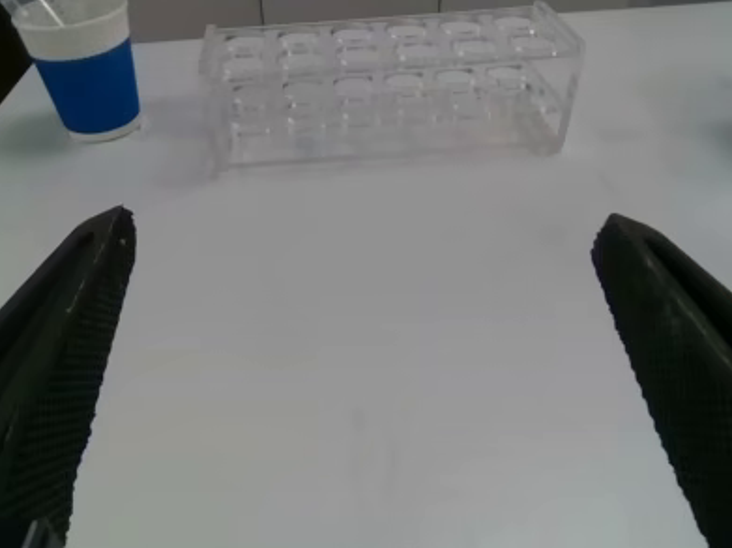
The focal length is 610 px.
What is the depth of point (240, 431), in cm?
26.0
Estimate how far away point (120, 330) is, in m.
0.314
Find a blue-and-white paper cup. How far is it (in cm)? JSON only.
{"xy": [79, 49], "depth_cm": 40.4}
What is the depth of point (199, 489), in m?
0.241
